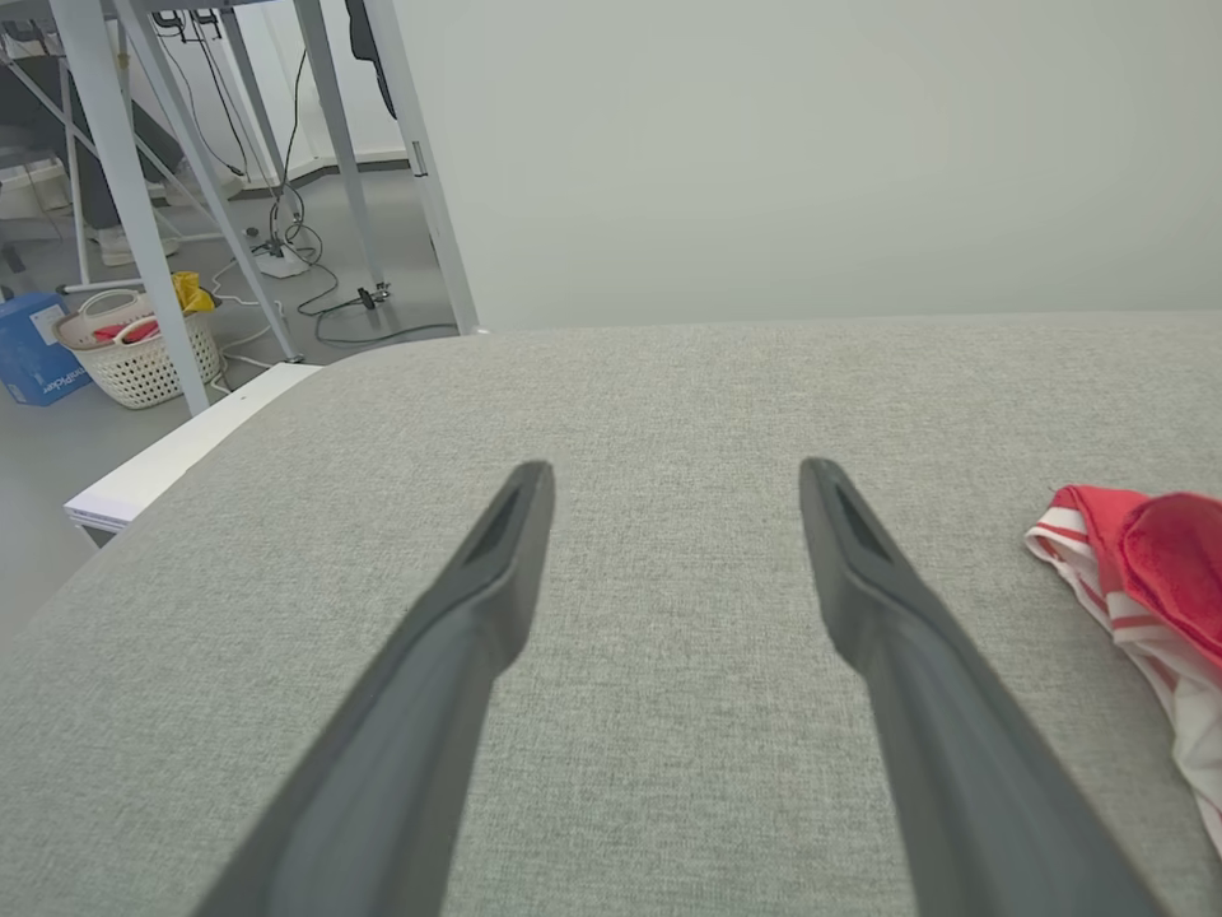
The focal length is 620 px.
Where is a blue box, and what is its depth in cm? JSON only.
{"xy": [9, 329], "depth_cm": 123.6}
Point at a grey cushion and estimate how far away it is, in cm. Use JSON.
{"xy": [682, 791], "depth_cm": 18.2}
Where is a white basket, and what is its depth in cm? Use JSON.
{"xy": [127, 367], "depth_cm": 119.3}
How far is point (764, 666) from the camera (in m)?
0.209
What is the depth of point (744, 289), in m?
0.661
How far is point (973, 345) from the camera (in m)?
0.374
